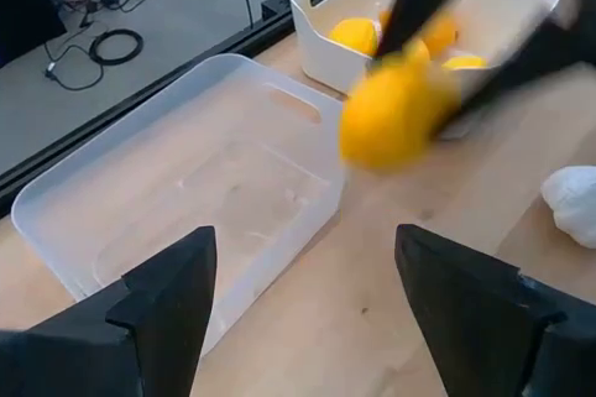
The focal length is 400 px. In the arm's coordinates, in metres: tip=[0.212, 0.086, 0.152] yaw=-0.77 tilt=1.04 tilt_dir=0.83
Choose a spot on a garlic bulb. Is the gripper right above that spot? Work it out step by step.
Garlic bulb: at (594, 194)
Where the gripper would land: (298, 387)
Error right in the picture ≈ 0.192 m
Error up in the picture ≈ 0.099 m
Picture right, in the arm's axes = (cos(yaw), sin(yaw)) = (cos(-0.77), sin(-0.77)) = (0.718, -0.696)
Picture up, in the arm's axes = (-sin(yaw), cos(yaw)) = (0.696, 0.718)
Move = error right × picture right + error up × picture up = 0.192 × (0.718, -0.696) + 0.099 × (0.696, 0.718) = (0.207, -0.063) m
New position = tip + move = (0.212, 0.086) + (0.207, -0.063) = (0.419, 0.023) m
Length of the move = √(0.207² + (-0.063)²) = 0.216 m
Lined up (within 0.02 m)? 0.216 ≥ 0.02, so no
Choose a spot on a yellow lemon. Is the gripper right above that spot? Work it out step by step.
Yellow lemon: at (353, 34)
Where the gripper would land: (298, 387)
Error right in the picture ≈ 0.062 m
Error up in the picture ≈ 0.279 m
Picture right, in the arm's axes = (cos(yaw), sin(yaw)) = (cos(-0.77), sin(-0.77)) = (0.718, -0.696)
Picture up, in the arm's axes = (-sin(yaw), cos(yaw)) = (0.696, 0.718)
Move = error right × picture right + error up × picture up = 0.062 × (0.718, -0.696) + 0.279 × (0.696, 0.718) = (0.239, 0.157) m
New position = tip + move = (0.212, 0.086) + (0.239, 0.157) = (0.451, 0.243) m
Length of the move = √(0.239² + 0.157²) = 0.286 m
Lined up (within 0.02 m)? 0.286 ≥ 0.02, so no
